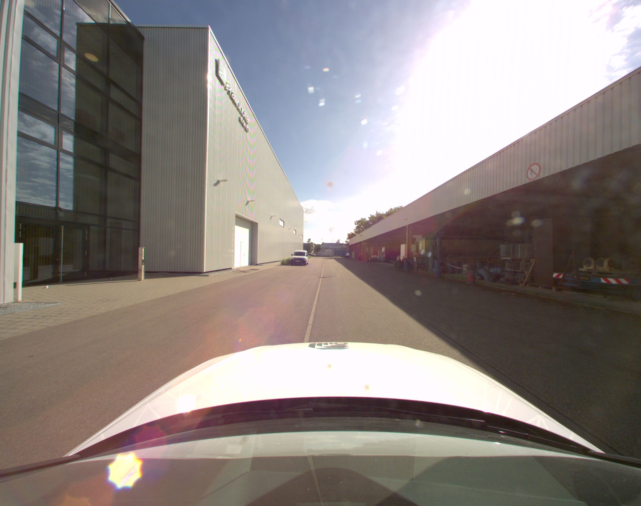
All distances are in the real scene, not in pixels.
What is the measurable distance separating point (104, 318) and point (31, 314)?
177cm

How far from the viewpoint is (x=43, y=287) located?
871 centimetres

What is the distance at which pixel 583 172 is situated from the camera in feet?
36.9

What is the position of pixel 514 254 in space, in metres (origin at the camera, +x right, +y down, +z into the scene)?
(8.34, 0.11, 10.54)

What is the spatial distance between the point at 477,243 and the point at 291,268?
17.3 m

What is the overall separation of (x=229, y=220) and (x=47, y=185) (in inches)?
361

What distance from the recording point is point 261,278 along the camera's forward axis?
534 inches

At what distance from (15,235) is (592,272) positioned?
15.5 m

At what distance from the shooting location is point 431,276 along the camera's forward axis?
1468cm

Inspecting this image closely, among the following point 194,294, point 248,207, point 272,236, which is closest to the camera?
point 194,294

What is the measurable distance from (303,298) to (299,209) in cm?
5683

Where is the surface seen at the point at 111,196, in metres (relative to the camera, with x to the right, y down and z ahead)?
(-12.50, -3.22, 14.04)

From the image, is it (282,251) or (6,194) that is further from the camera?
(282,251)

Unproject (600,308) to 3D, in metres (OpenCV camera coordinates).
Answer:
(6.87, 1.41, 5.98)

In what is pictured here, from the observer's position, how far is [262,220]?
26329 mm

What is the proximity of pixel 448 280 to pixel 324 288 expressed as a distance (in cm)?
668

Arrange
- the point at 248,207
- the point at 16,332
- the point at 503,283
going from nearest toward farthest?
the point at 16,332 → the point at 503,283 → the point at 248,207

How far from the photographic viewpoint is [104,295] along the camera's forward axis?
7335 mm

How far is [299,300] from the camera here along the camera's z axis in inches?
297

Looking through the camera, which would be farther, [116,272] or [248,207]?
[248,207]

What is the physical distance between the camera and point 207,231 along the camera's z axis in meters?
14.4

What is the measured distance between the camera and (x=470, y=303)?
22.8ft
